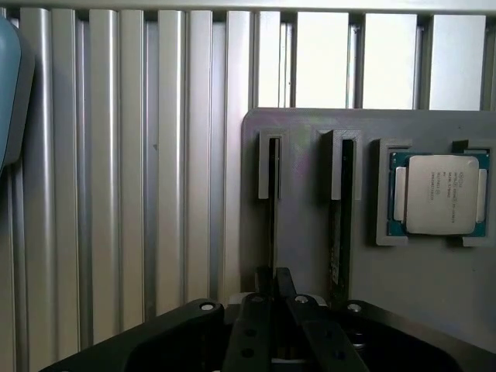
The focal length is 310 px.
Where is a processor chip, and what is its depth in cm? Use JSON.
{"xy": [443, 181], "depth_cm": 15.9}
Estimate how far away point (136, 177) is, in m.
0.183
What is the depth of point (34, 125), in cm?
18.0
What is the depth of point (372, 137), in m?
0.172
